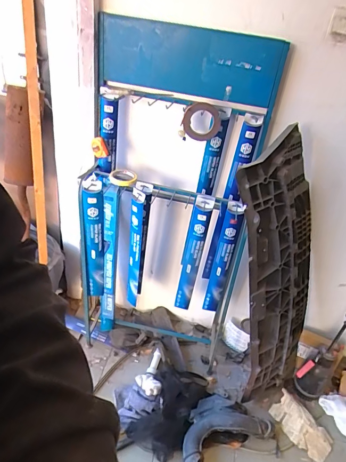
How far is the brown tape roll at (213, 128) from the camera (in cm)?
113.7
